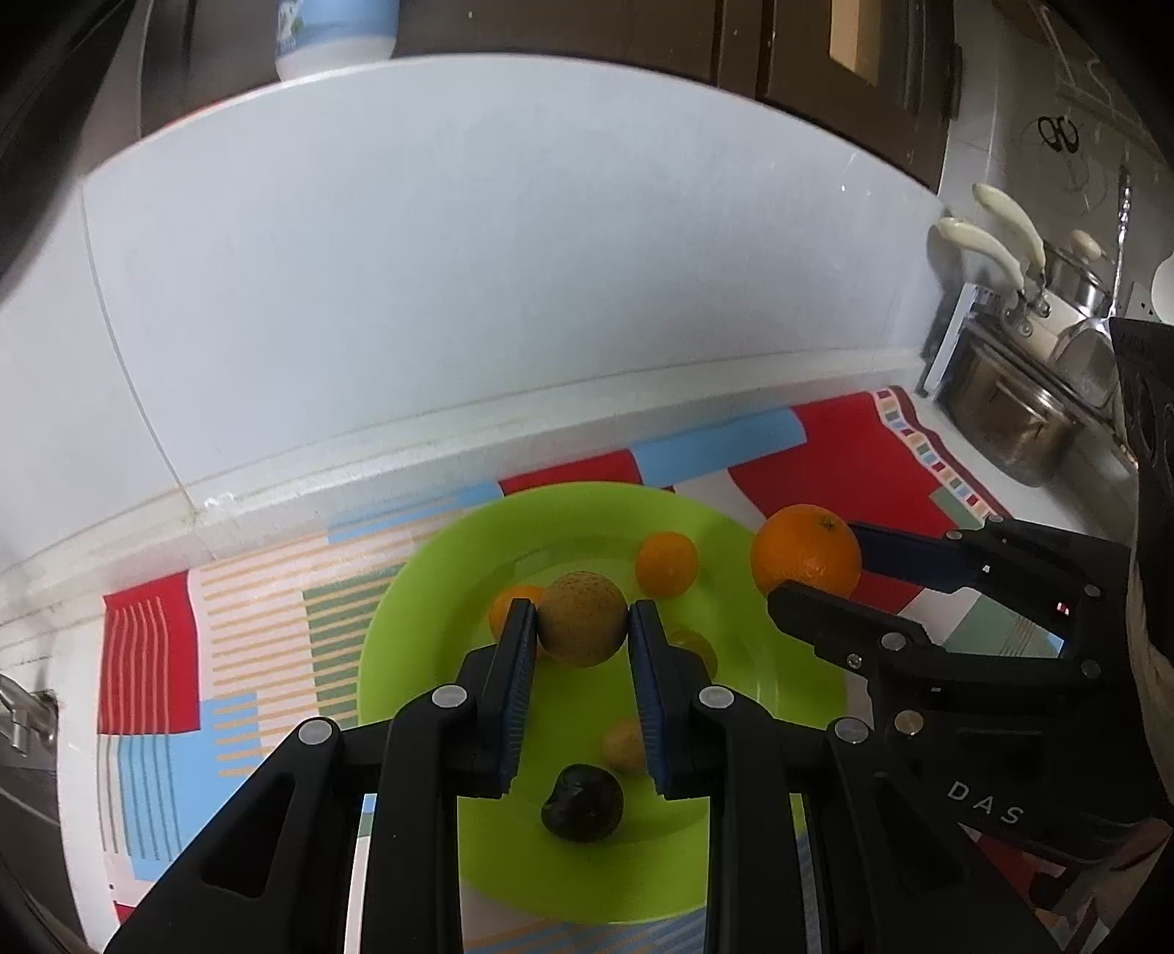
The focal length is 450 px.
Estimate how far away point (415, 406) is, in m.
0.23
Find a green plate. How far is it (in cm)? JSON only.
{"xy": [412, 624], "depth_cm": 18.8}
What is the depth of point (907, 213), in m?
0.26
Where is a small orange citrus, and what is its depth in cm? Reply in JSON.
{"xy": [666, 563], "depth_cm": 20.8}
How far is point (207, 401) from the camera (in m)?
0.16
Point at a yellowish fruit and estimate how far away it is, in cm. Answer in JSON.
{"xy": [624, 742], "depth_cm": 14.9}
